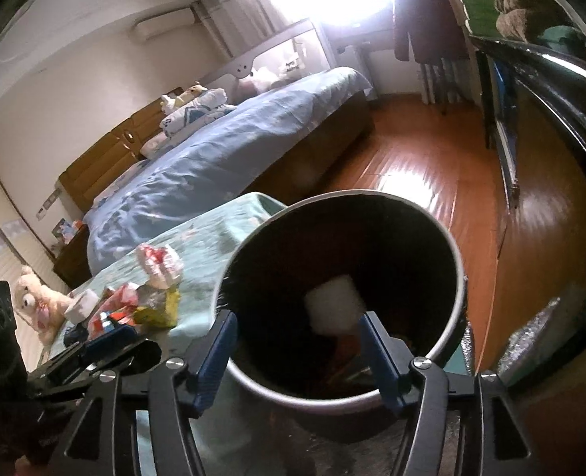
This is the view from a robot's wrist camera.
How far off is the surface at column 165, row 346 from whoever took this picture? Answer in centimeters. 23.1 centimeters
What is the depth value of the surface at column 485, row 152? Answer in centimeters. 99.2 centimeters
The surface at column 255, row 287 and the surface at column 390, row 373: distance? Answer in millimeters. 184 millimeters
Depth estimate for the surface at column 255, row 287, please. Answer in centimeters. 24.0 centimeters
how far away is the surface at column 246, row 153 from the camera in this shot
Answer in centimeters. 84.3 centimeters
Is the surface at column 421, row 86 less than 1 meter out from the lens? nope
